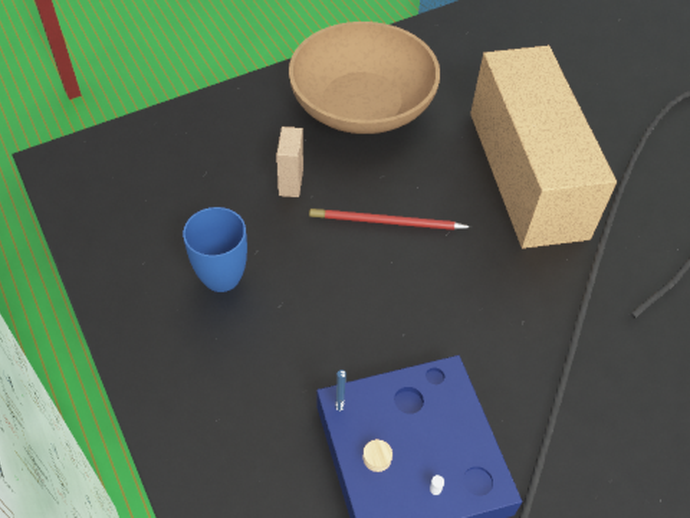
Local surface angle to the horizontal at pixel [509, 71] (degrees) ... 0
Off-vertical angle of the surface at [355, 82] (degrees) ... 90
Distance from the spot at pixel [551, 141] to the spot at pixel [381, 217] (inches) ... 6.0
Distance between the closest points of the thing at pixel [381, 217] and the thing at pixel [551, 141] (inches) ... 1.4
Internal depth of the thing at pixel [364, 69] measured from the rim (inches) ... 1.4
